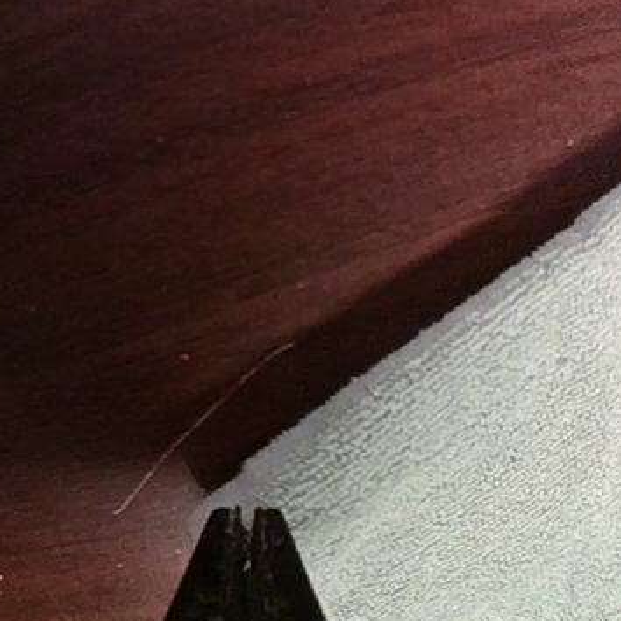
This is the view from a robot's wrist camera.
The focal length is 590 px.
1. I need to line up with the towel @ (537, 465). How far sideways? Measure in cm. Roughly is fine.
right 7 centimeters
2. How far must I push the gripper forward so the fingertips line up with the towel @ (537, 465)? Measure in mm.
22 millimeters
